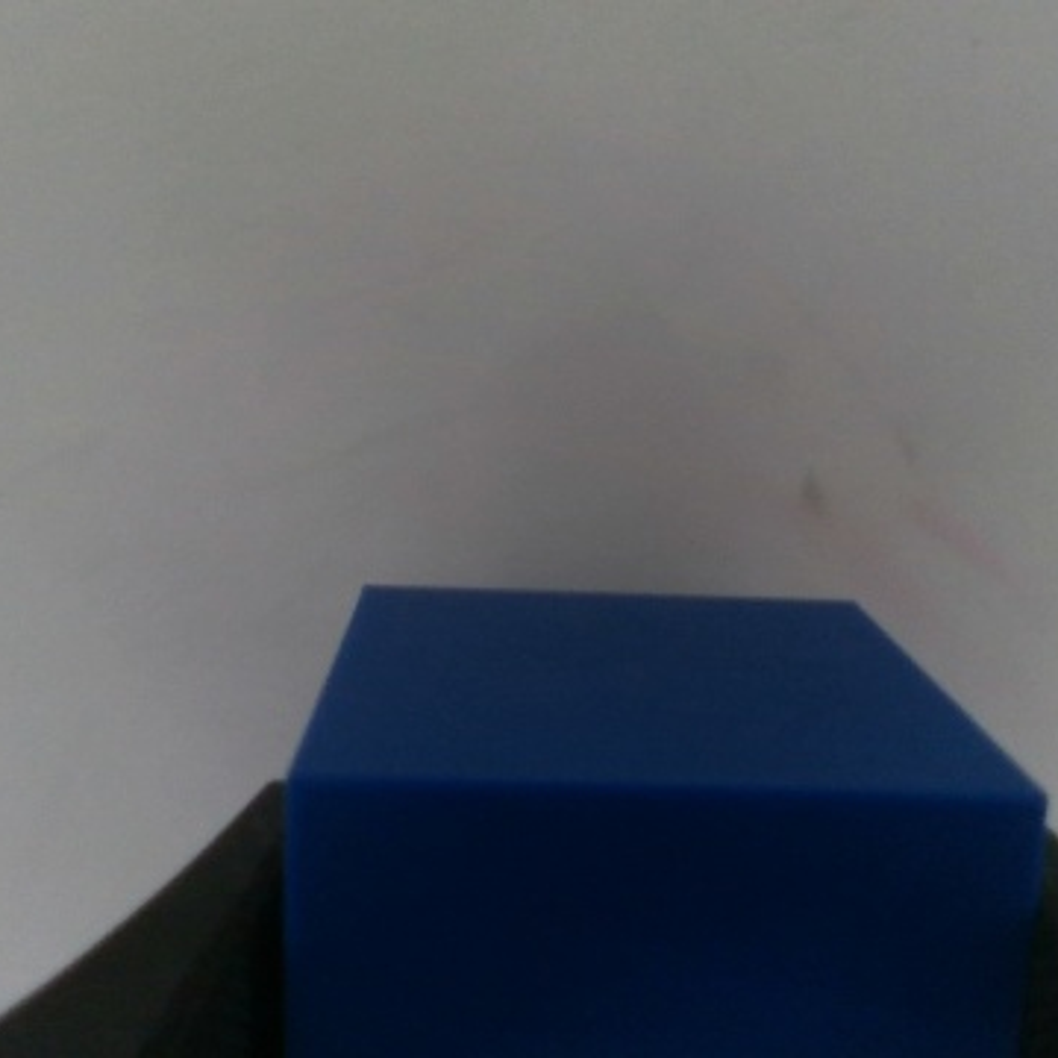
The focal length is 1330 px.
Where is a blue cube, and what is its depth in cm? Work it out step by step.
Position in the image: (668, 824)
Endpoints: (286, 822), (1041, 822)
Span in the image = 1041 - 286 = 755 px
Physical span ≈ 5.6 cm
Distance = focal length · physical span / span in the image = 1330 · 5.6 / 755 = 9.9 cm
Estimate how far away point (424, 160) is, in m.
0.174
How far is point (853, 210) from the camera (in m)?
0.179
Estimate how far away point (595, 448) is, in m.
0.179
